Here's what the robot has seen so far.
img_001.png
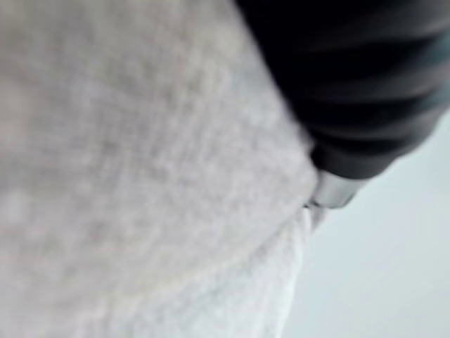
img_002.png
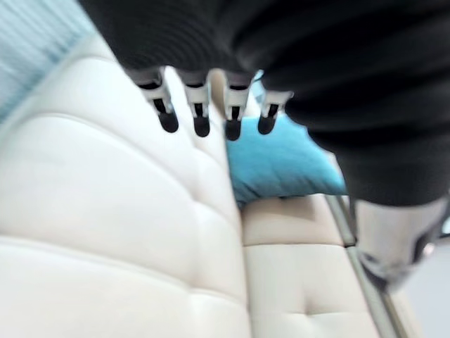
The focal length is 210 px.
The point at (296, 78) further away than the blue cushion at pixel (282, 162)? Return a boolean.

False

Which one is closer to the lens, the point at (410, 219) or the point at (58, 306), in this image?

The point at (410, 219).

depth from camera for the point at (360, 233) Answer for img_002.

14.8 cm.

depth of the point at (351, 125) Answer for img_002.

7.2 cm.

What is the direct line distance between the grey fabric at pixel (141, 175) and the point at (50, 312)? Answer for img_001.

8.6 cm.

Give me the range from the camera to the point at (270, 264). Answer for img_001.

8.4 cm.

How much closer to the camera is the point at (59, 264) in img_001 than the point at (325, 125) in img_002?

2.1 cm.

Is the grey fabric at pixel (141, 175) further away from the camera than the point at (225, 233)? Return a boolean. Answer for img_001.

False

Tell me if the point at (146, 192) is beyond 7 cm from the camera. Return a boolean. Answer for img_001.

False

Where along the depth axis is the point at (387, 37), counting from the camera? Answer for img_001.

4.5 cm.

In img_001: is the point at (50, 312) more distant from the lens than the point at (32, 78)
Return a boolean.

True

